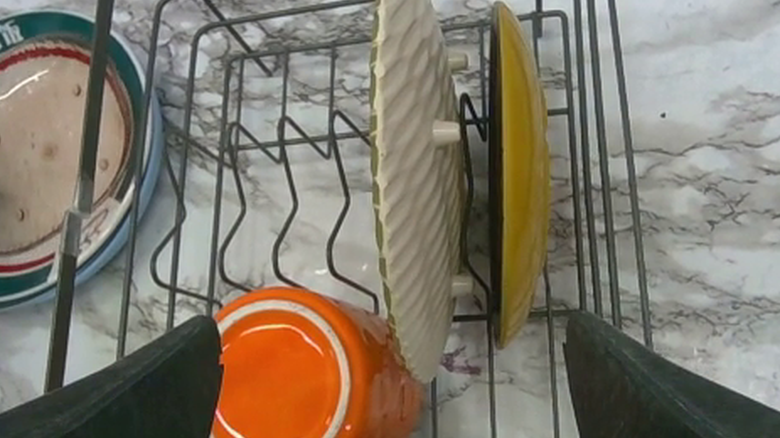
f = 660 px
[request] If a hook dragged the plate at 519,155 horizontally until it lined up with the picture's centre, would it move right or left?
A) right B) left
[reply] B)
[request] Would nudging the camera leftward bring the plate at 519,155 closer to the middle of the view?
A) yes B) no
[reply] B)
